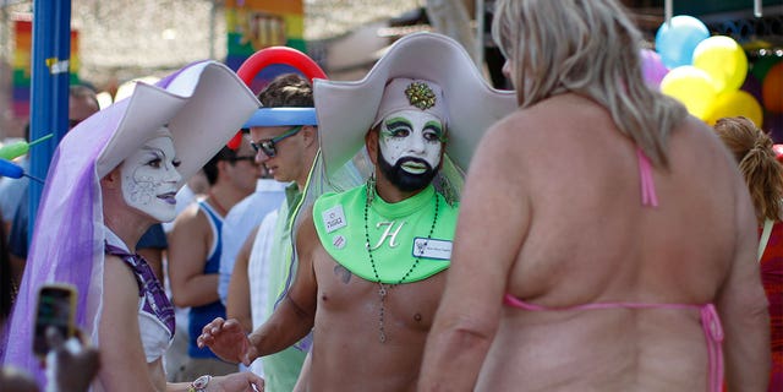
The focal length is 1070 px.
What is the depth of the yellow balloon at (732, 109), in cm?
543.8
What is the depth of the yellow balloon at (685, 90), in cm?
510.9
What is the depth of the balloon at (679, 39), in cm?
560.5
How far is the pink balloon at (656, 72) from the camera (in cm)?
540.6
